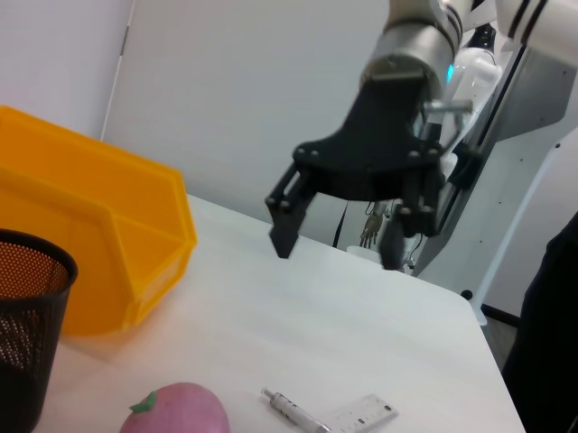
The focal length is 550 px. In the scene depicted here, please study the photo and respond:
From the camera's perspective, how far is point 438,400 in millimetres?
527

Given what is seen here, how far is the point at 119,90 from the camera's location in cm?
85.4

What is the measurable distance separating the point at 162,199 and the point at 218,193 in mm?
369

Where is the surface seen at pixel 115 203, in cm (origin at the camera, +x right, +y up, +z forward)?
(-16.0, 1.5, 52.6)

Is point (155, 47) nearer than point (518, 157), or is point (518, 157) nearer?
point (155, 47)

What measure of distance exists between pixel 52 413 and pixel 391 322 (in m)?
0.41

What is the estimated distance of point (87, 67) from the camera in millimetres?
743

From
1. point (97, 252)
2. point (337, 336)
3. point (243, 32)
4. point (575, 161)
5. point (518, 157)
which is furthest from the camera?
point (575, 161)

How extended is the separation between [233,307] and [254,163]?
1.145 ft

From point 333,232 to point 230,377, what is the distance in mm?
466

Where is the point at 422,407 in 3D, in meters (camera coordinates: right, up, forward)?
(0.127, -0.173, 0.507)

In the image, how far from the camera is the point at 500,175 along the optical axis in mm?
1994

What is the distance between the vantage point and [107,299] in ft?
1.34

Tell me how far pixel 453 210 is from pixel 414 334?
1508mm

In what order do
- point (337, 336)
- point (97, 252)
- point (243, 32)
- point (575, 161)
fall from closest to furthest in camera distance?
point (97, 252) → point (337, 336) → point (243, 32) → point (575, 161)

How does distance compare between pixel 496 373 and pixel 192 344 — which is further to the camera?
pixel 496 373

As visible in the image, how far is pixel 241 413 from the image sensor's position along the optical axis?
41.7 cm

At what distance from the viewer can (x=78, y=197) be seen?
38.6cm

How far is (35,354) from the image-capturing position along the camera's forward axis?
0.31 metres

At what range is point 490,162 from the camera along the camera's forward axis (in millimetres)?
1988

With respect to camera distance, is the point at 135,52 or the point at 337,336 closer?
the point at 337,336

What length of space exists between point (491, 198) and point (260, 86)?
144.2 cm

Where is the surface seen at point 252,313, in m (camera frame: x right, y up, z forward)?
(-0.031, -0.097, 0.565)
